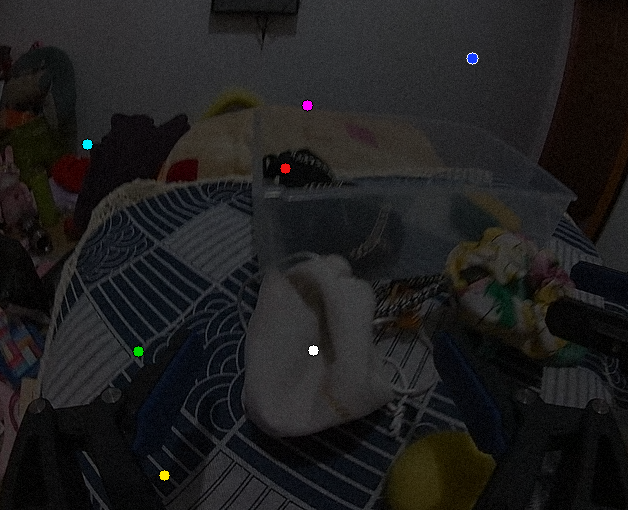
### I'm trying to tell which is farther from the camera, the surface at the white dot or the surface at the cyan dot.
It would be the surface at the cyan dot.

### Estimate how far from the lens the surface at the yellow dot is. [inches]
Looks like 4.0 inches.

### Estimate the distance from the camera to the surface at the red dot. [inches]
Close to 8.3 inches.

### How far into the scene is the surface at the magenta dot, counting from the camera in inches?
The camera is 55.1 inches from the surface at the magenta dot.

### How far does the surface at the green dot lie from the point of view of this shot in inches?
The surface at the green dot sits about 5.9 inches away.

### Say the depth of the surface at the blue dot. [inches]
It's roughly 51.6 inches from the lens.

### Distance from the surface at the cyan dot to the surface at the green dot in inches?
Roughly 66.6 inches.

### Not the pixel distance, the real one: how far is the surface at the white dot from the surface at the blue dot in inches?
Around 75.6 inches, point to point.

